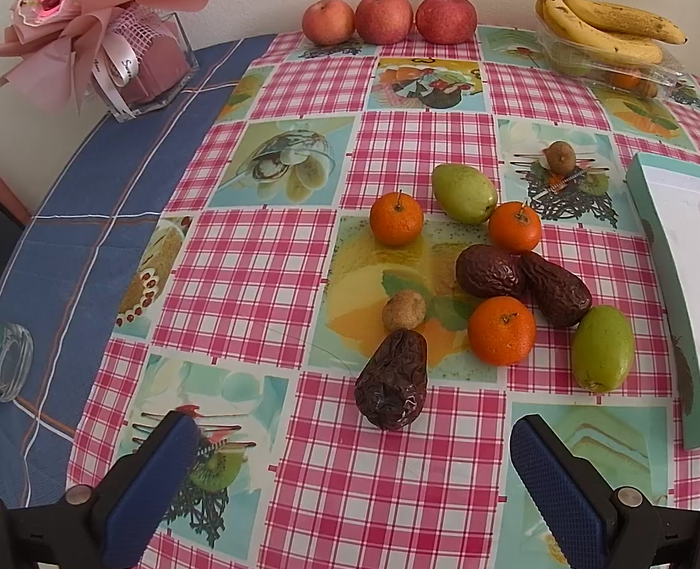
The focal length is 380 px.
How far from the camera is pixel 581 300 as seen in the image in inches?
7.17

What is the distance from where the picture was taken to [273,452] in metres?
0.194

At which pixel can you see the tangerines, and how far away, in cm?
(502, 331), 18.0 cm

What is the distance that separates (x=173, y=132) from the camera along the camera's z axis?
1.261 ft

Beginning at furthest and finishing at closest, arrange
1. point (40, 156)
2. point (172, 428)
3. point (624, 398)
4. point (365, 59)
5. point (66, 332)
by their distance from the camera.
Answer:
point (40, 156) > point (365, 59) > point (66, 332) > point (624, 398) > point (172, 428)

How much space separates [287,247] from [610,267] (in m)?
0.231

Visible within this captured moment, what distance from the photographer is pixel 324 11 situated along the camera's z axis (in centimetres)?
38.6

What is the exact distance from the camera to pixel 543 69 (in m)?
0.346

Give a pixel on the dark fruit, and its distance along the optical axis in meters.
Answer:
[394,382], 0.175 meters

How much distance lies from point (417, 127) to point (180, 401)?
0.288 m

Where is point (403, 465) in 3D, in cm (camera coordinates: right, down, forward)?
(2.9, 9.5, 18.1)

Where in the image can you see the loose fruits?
(492, 277)

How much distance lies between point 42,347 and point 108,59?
0.317 metres

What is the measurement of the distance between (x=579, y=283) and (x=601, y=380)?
58mm

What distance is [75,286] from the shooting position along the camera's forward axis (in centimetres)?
29.2

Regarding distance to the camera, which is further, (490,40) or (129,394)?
(490,40)

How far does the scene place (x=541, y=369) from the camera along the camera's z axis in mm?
194

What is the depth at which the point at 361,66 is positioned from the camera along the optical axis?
371mm

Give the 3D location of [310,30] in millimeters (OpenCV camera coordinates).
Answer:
(-50, -328, 405)

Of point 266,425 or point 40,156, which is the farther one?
point 40,156
